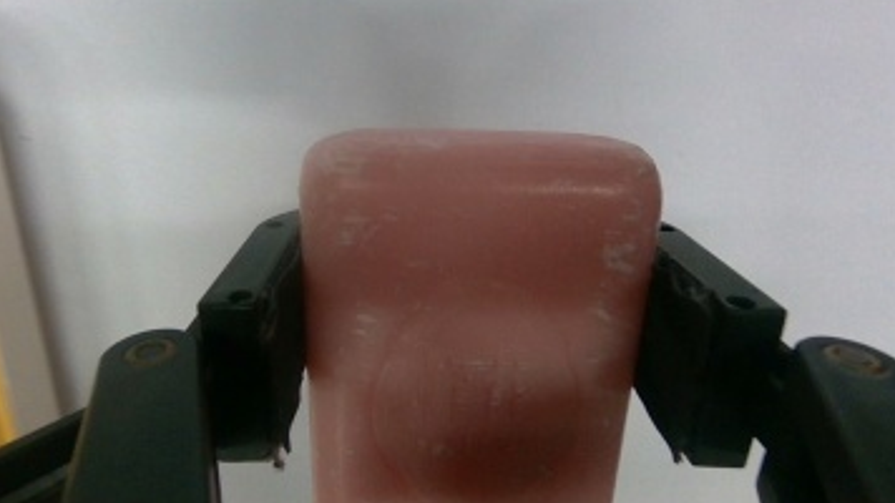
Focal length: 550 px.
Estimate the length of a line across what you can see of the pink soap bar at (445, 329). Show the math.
True size ≈ 4.4 cm
Endpoints: (307, 329), (637, 329)
Apparent size = 637 - 307 = 330 px
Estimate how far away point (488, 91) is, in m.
0.156
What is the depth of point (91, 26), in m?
0.145
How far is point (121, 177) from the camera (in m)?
0.155
